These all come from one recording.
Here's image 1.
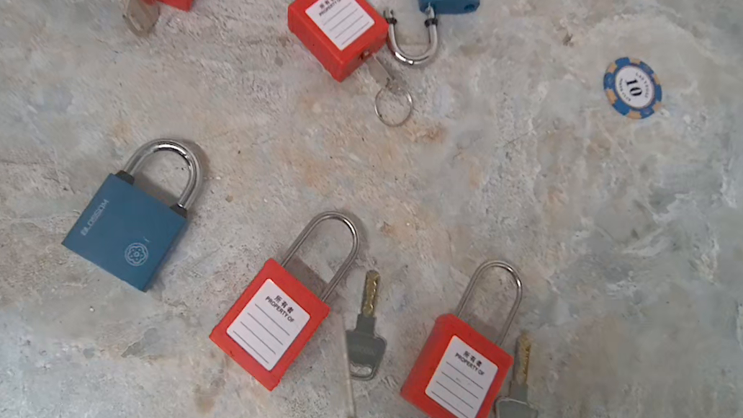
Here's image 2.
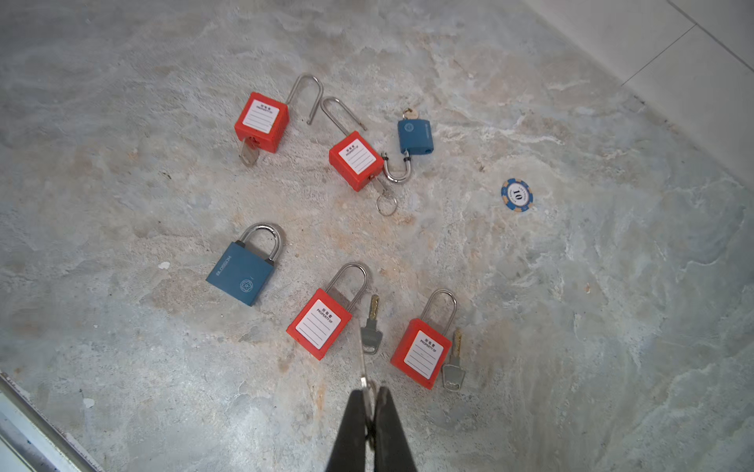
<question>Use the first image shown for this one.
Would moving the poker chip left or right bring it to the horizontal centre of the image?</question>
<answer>left</answer>
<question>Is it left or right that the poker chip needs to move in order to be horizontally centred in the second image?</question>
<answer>left</answer>
